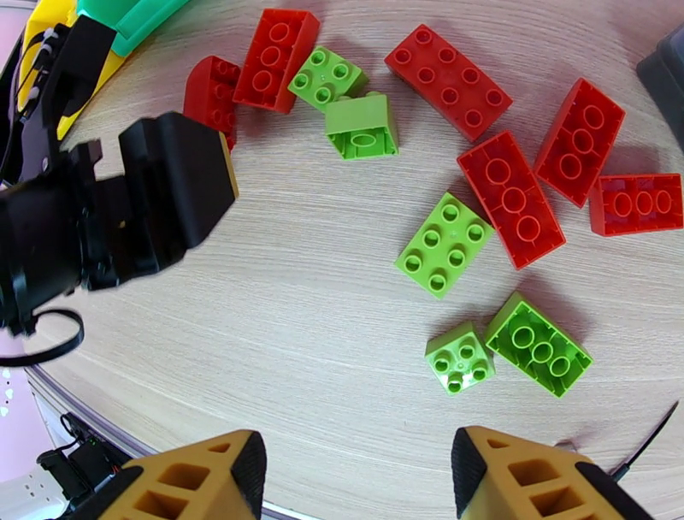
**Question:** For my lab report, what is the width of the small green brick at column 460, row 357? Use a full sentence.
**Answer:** A grasp on the small green brick at column 460, row 357 requires a jaw opening of about 3.2 cm.

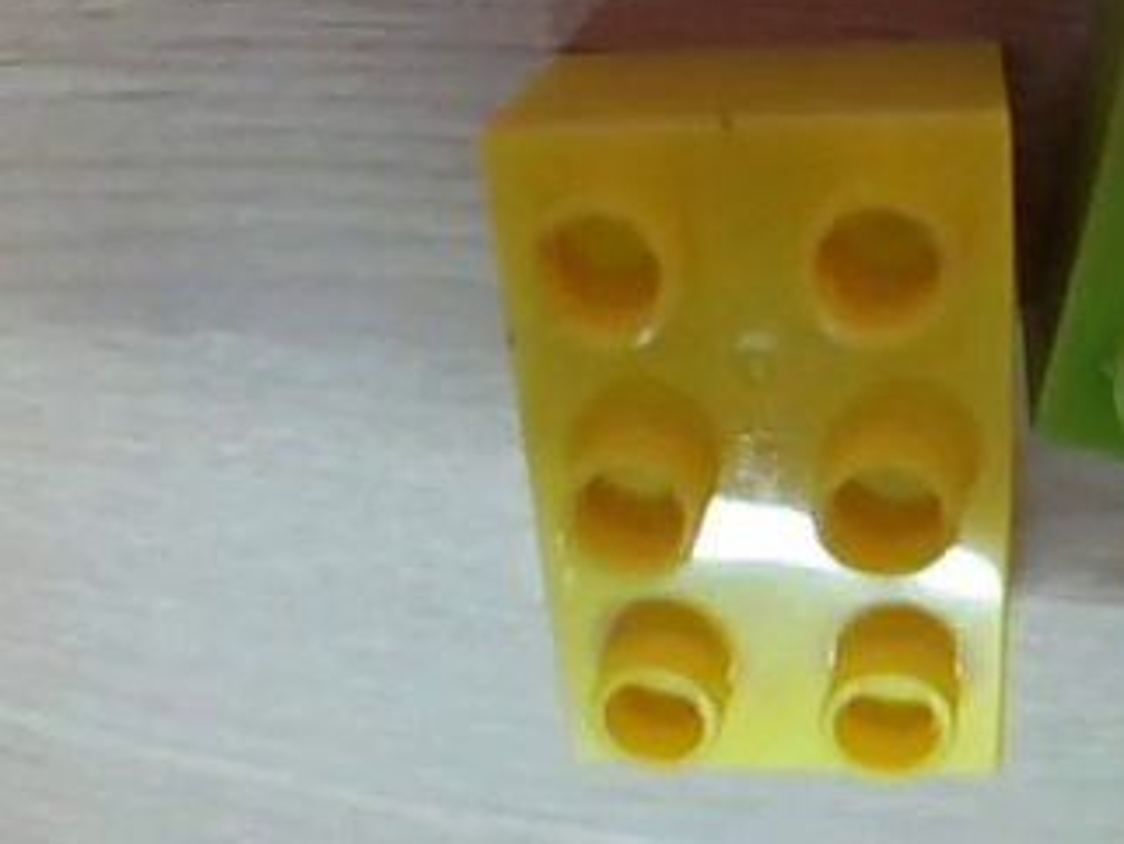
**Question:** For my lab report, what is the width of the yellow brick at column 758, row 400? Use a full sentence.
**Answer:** A grasp on the yellow brick at column 758, row 400 requires a jaw opening of about 3.1 cm.

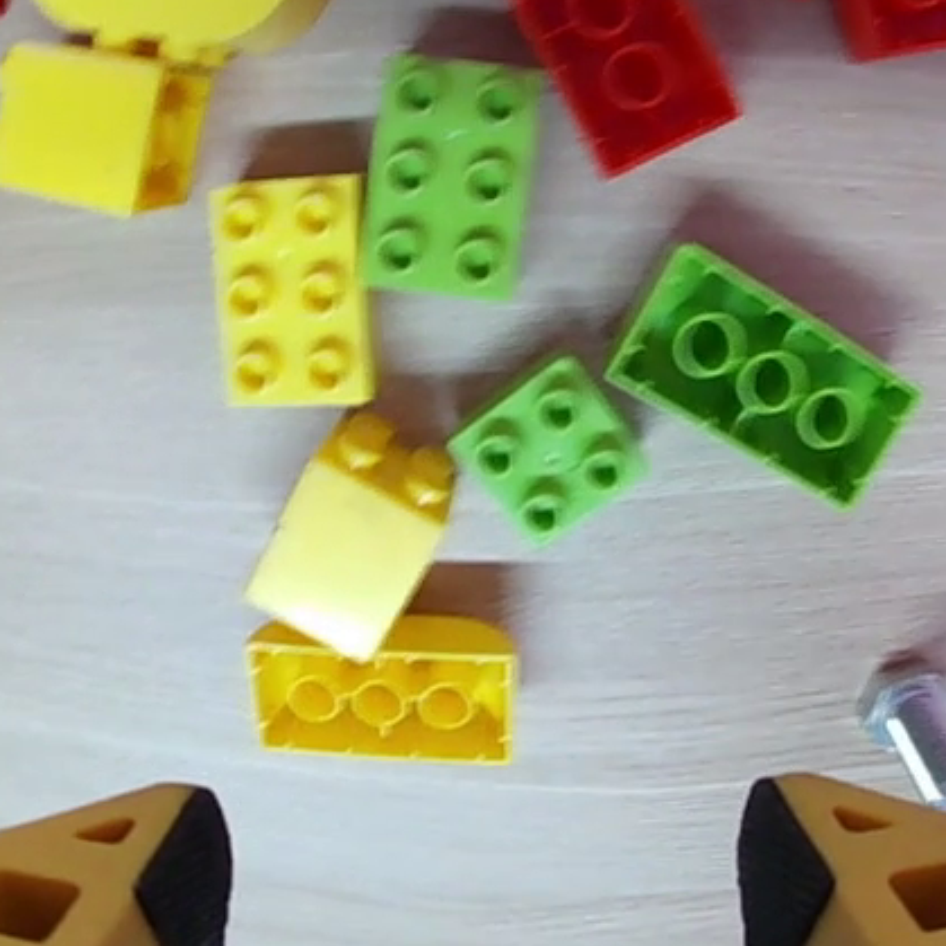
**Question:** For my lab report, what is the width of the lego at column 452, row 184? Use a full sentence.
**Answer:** A grasp on the lego at column 452, row 184 requires a jaw opening of about 3.3 cm.

